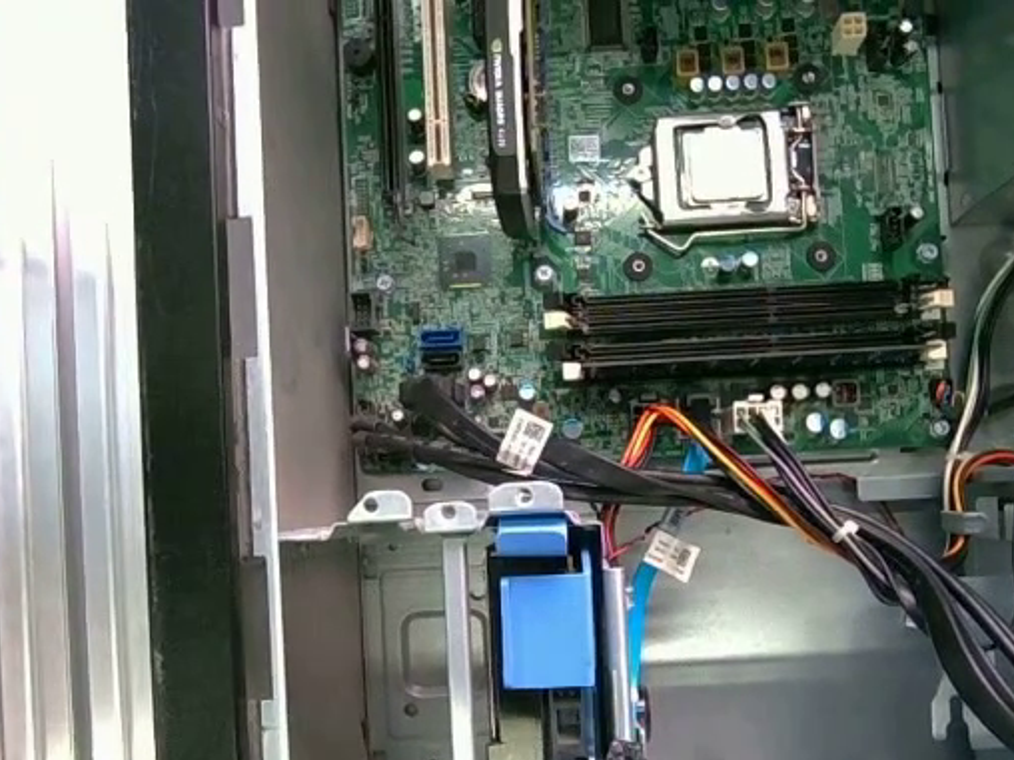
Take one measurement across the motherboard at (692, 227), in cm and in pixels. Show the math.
Real size ≈ 24.3 cm
Edges: (350, 227), (941, 227)
Size in the image = 941 - 350 = 591 px
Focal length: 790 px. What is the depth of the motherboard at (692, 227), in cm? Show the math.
Distance = focal length · real size / size in the image = 790 · 24.3 / 591 = 32.5 cm
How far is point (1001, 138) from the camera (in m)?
0.290
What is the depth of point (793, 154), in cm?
32.3
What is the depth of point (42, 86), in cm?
35.0
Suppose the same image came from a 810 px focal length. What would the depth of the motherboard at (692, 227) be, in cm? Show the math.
Distance = focal length · real size / size in the image = 810 · 24.3 / 591 = 33.3 cm
